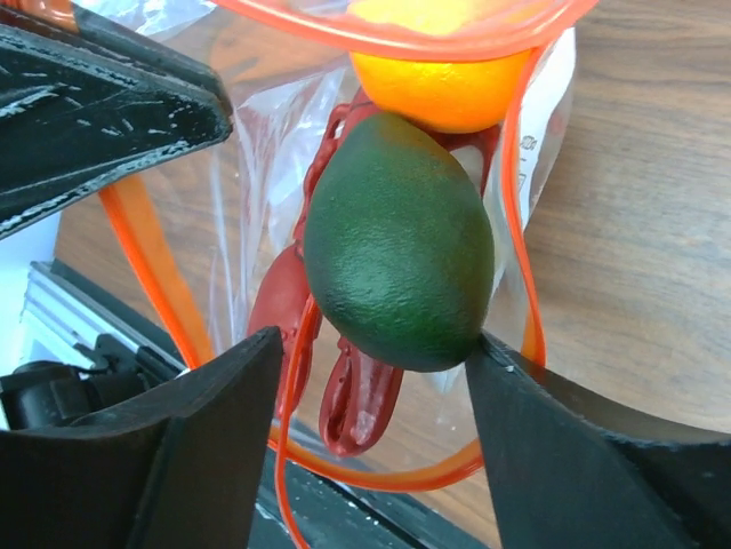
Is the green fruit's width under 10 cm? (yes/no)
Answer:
Yes.
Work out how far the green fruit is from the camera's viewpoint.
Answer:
11.6 cm.
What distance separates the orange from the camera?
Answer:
14.6 cm.
